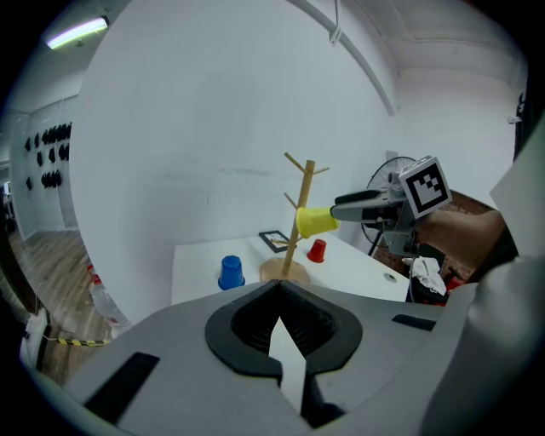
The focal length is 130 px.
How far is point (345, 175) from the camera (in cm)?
82.5
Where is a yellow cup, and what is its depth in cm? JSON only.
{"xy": [315, 222], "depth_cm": 25.1}
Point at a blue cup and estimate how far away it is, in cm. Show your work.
Location: (232, 273)
Edge pixels: (220, 272), (242, 272)
Size in pixels = 242 - 220 = 22 px
Physical size ≈ 5.3 cm
Distance = focal length * physical size / size in pixels = 130 * 5.3 / 22 = 31.3 cm
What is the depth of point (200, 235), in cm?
46.0
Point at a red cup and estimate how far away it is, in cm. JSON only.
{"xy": [317, 251], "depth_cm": 47.9}
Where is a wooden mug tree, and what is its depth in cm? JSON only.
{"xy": [304, 184], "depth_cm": 29.4}
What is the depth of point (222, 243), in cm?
48.8
